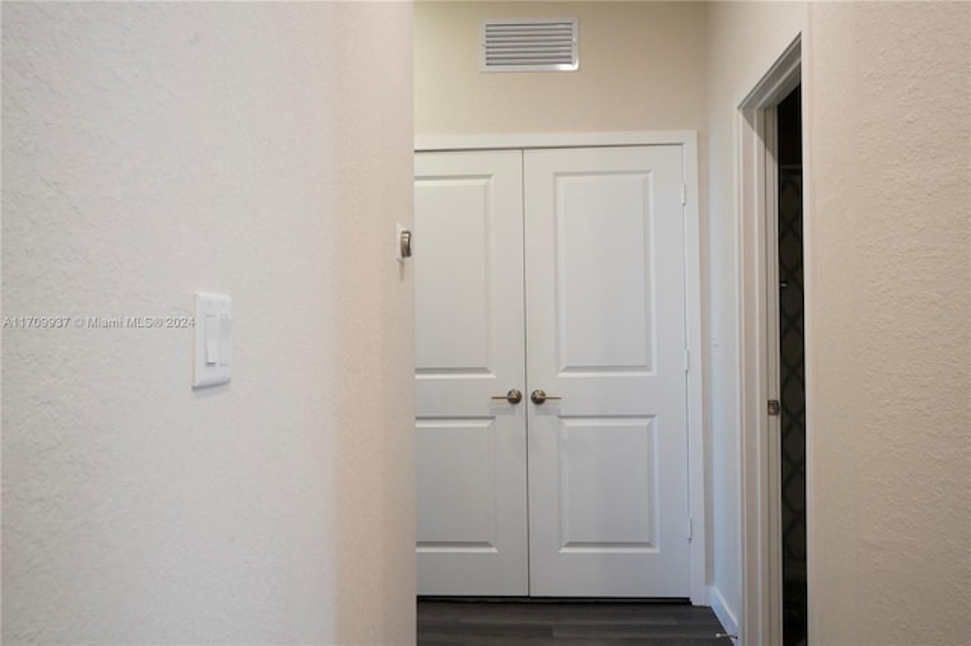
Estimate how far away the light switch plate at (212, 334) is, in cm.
62.4
